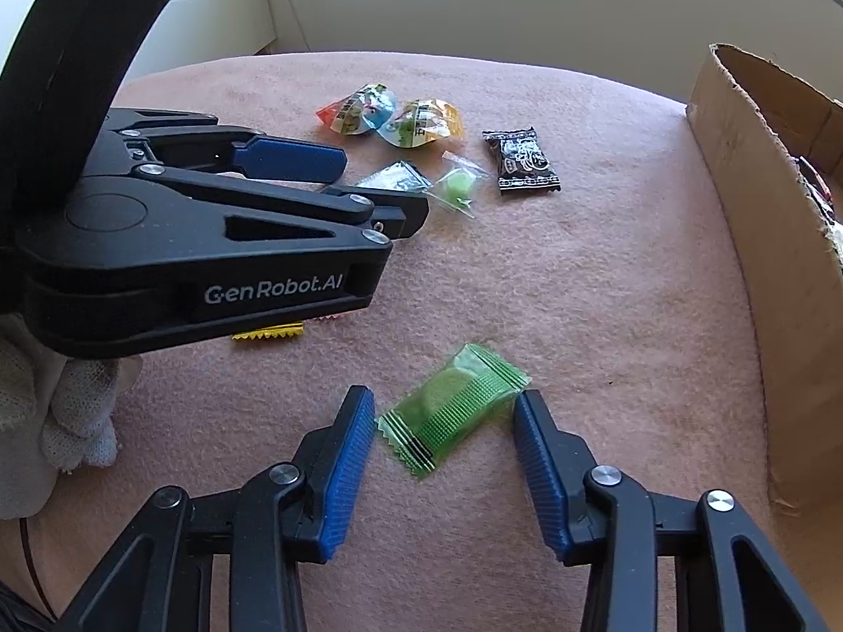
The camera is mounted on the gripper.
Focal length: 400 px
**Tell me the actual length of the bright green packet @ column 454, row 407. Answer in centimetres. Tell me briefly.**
The overall length of the bright green packet @ column 454, row 407 works out to 4.7 centimetres.

